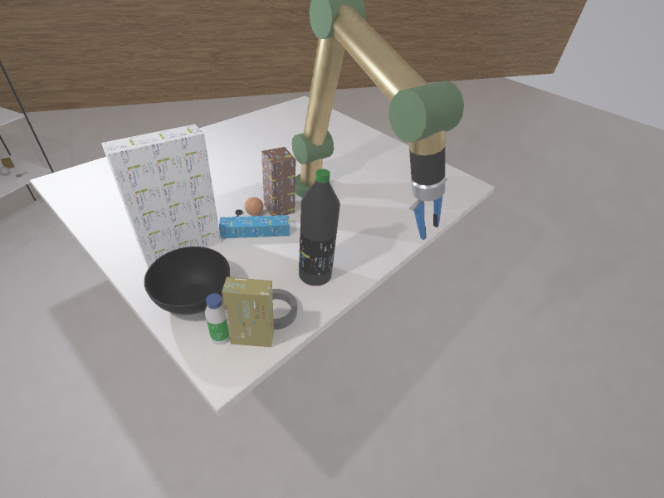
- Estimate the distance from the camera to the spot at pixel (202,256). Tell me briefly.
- About 94.6 centimeters from the camera.
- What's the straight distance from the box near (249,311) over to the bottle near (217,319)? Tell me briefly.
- Looks like 7.5 centimeters.
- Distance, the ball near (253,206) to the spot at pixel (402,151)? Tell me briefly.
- I'd say 72.1 centimeters.
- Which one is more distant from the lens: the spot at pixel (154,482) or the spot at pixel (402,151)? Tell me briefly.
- The spot at pixel (402,151), I'd say.
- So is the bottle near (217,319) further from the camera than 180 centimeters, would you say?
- no
